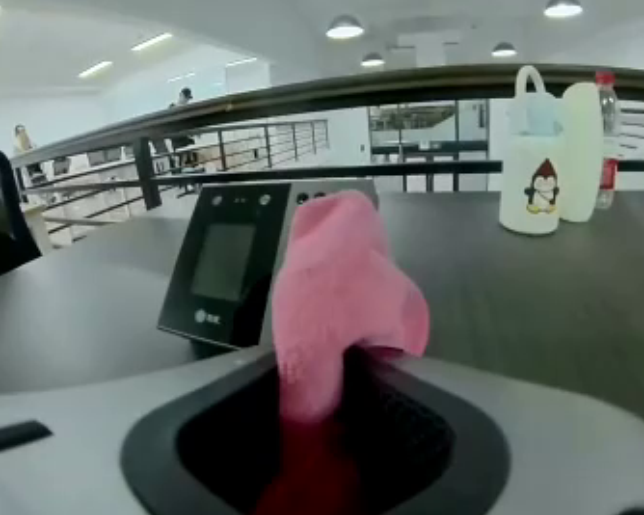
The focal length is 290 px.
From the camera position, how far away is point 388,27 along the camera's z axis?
486.1 cm

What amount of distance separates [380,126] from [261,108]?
7258 millimetres

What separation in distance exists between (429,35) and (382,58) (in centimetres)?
110.4

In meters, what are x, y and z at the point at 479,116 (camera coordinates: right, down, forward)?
(4.066, -3.462, 6.281)

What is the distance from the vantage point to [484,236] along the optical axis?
381 mm

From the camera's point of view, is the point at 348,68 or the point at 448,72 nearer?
the point at 448,72

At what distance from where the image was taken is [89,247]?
46.7cm

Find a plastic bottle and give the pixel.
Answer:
(610, 170)

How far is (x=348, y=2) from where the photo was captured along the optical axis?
3.882 metres

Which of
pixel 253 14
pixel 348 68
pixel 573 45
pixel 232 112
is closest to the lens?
pixel 232 112

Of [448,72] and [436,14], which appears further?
[436,14]

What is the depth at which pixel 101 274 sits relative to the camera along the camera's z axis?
375 mm

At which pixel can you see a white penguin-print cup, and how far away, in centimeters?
(533,184), 31.6 centimeters

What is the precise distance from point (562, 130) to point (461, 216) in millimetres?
207

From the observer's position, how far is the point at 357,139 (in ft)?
24.230

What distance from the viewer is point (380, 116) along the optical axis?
272.12 inches

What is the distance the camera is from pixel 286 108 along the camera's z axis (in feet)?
2.227

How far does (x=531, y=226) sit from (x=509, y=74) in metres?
0.406

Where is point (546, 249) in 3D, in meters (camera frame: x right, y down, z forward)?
(0.286, 0.001, 0.319)

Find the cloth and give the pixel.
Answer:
[334,282]
